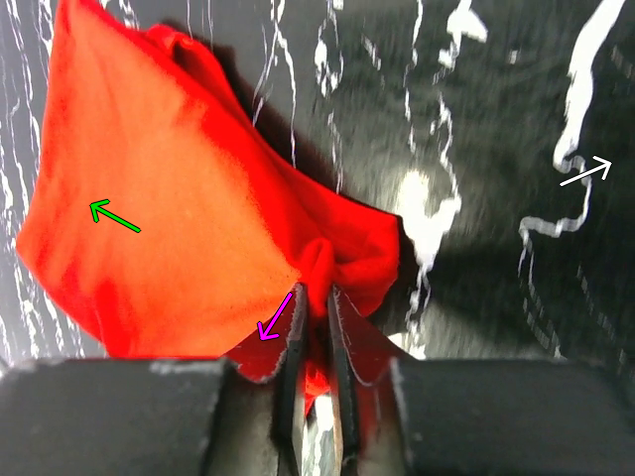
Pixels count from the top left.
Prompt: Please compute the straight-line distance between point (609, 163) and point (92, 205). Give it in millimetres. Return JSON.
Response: {"estimate_mm": 268}

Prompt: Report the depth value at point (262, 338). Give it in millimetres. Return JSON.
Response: {"estimate_mm": 93}

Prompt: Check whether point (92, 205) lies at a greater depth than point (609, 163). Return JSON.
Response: {"estimate": true}

